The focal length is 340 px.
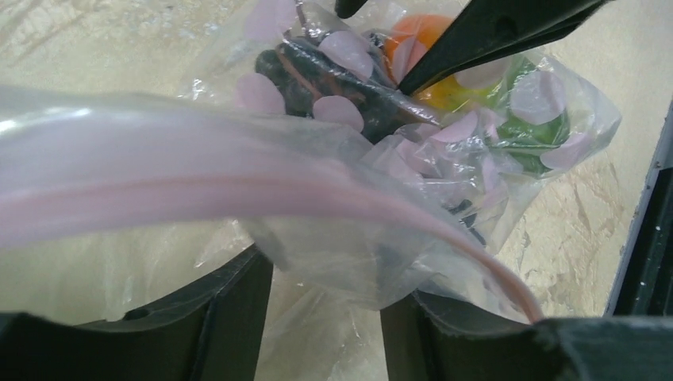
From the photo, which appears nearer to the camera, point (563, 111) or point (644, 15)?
point (563, 111)

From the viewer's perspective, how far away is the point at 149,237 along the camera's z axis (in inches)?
6.48

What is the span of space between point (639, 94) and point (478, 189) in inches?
9.93

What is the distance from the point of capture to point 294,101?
156 millimetres

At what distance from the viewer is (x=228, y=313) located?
8.9 cm

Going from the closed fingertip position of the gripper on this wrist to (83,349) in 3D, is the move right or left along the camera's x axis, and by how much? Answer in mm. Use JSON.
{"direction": "left", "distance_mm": 25}

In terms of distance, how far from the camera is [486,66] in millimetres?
156

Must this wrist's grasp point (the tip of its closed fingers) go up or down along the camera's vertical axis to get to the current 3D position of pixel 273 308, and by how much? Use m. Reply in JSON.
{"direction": "down", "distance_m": 0.034}

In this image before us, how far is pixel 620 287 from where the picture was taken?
9.17 inches

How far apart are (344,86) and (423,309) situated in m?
0.10

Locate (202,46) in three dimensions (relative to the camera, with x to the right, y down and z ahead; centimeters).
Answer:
(-7.9, -8.3, 19.5)

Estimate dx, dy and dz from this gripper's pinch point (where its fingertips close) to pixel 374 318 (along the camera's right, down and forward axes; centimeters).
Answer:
(2.5, 4.4, 3.7)

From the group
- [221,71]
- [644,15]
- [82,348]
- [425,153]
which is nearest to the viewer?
[82,348]

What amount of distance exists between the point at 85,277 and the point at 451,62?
0.18 metres

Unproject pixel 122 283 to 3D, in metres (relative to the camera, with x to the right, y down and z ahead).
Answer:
(-0.101, 0.043, 0.157)

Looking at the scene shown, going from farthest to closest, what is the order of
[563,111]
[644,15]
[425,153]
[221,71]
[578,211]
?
[644,15], [578,211], [221,71], [563,111], [425,153]

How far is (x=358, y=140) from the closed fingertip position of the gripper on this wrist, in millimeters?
51

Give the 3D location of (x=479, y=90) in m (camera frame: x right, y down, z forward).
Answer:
(0.065, -0.048, 0.159)

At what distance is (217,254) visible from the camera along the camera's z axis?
0.560 ft

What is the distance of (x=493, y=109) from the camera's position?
0.16 m

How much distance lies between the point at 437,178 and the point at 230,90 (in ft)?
0.40

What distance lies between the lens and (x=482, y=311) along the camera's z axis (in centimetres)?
7.7

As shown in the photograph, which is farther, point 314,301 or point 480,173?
point 314,301

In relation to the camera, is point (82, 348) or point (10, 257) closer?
point (82, 348)

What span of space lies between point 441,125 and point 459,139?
0.01 metres

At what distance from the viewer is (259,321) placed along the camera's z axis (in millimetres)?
121

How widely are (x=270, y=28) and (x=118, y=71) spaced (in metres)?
0.09
